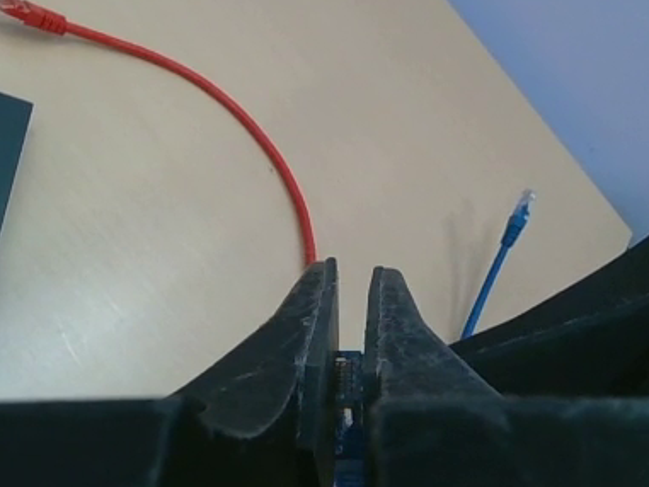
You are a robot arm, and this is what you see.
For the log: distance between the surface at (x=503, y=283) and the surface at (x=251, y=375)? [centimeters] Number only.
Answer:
43.8
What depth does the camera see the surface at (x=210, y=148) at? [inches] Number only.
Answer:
15.7
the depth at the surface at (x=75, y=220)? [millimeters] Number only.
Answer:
332
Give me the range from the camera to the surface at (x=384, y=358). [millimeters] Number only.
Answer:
91
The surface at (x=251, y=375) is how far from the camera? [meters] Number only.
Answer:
0.087
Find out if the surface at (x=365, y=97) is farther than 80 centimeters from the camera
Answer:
no
